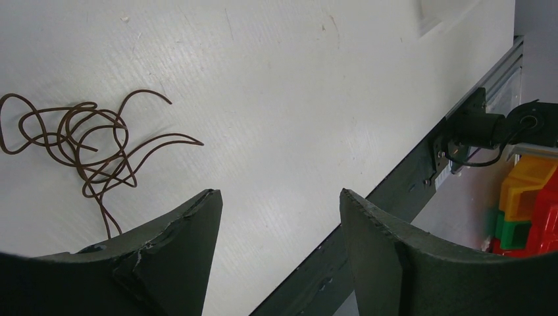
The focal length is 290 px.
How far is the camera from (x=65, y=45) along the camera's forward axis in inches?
7.03

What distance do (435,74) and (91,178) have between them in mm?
469

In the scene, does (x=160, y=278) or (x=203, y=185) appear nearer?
(x=160, y=278)

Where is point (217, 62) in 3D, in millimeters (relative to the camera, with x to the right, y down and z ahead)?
(-55, -82, 237)

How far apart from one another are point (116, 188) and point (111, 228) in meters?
0.03

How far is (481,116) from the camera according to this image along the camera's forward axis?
0.49 meters

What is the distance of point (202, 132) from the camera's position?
0.24 m

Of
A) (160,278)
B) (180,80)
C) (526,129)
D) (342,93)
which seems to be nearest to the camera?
(160,278)

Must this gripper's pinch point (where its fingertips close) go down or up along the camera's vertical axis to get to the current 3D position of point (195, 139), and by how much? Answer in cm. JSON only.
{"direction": "up", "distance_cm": 3.7}

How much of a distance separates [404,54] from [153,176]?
0.35m

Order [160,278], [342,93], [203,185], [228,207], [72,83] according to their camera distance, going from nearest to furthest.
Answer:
[160,278] < [72,83] < [203,185] < [228,207] < [342,93]

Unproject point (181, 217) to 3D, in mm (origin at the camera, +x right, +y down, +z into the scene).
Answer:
(-36, 20, 100)

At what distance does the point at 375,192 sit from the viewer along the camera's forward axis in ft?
1.37

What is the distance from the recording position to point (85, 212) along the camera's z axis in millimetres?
206

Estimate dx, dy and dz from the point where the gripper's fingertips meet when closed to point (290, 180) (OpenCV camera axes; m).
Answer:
(0.010, 0.003, 0.166)

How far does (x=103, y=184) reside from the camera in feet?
0.68

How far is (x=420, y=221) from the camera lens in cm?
53.3

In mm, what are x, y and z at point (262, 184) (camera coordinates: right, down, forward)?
(-21, 23, 293)

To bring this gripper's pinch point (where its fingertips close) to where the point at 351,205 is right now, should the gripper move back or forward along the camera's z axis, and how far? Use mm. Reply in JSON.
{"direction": "back", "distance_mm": 24}

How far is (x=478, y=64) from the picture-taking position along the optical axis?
0.52 m

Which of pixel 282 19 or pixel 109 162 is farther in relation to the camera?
pixel 282 19

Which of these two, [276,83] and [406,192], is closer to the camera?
[276,83]

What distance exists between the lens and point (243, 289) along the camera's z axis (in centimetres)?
31.1

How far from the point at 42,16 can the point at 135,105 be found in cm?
7.0

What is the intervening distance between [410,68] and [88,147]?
0.39 metres

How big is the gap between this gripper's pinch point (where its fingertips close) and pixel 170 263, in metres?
0.07

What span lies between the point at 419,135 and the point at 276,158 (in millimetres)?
278
